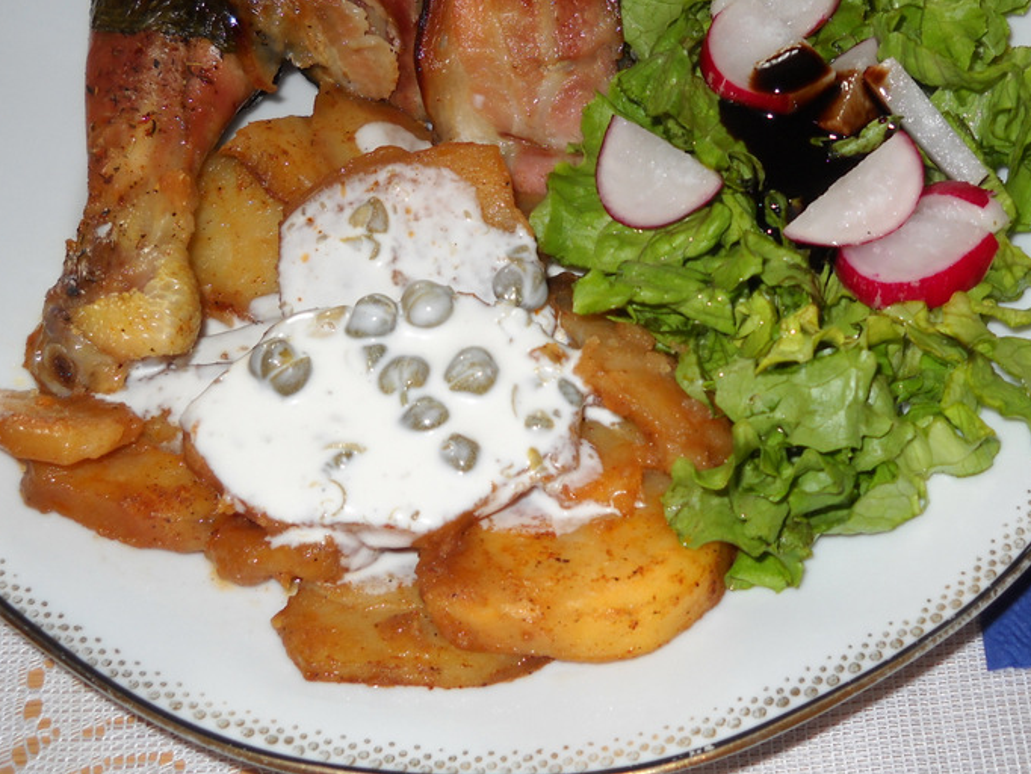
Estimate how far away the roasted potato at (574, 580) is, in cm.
29.3
